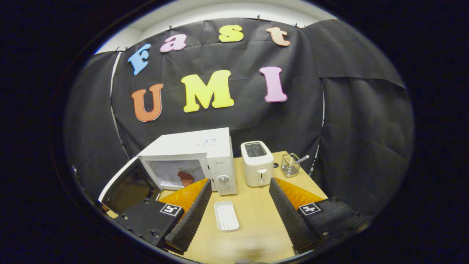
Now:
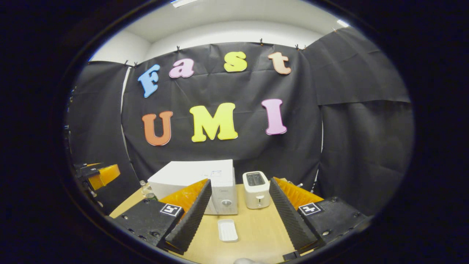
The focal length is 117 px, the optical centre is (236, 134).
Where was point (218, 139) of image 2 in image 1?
[212, 107]
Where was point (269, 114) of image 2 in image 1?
[267, 81]
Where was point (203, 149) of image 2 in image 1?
[197, 120]
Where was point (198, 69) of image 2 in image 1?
[191, 42]
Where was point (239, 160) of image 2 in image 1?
[236, 130]
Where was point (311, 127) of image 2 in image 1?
[312, 98]
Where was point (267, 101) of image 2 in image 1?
[266, 68]
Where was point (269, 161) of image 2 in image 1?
[269, 131]
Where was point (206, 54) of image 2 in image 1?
[200, 29]
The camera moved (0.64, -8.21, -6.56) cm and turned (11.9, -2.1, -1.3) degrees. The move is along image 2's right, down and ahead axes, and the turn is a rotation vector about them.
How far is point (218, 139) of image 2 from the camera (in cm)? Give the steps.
Match in image 1: (212, 107)
Lens distortion: too large to triangulate
Depth by eye ~ 87.0 cm
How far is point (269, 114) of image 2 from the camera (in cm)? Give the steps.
Match in image 1: (267, 81)
Lens distortion: too large to triangulate
Depth by eye ~ 85.2 cm
